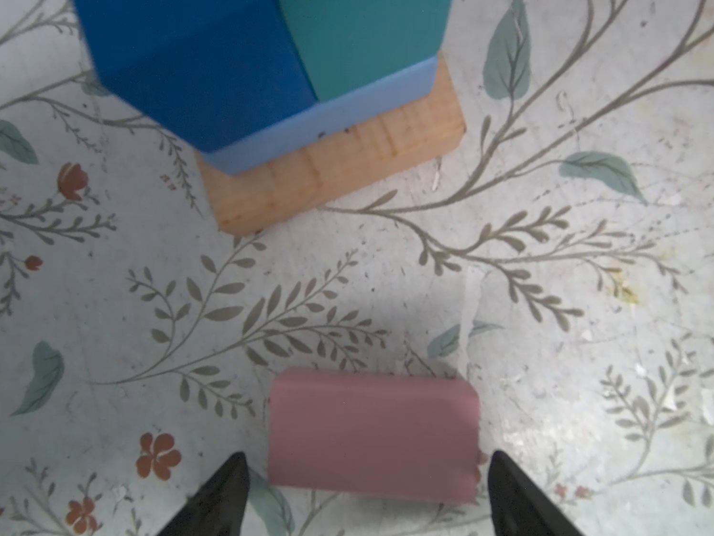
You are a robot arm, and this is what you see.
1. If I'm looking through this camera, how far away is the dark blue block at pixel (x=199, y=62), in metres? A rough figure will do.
0.05 metres
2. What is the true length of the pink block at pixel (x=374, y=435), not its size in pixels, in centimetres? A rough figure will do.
6 centimetres
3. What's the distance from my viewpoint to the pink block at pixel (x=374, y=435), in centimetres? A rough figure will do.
9 centimetres
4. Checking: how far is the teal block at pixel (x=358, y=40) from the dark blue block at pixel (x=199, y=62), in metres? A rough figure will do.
0.03 metres
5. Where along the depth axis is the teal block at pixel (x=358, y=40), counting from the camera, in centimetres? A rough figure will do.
6 centimetres
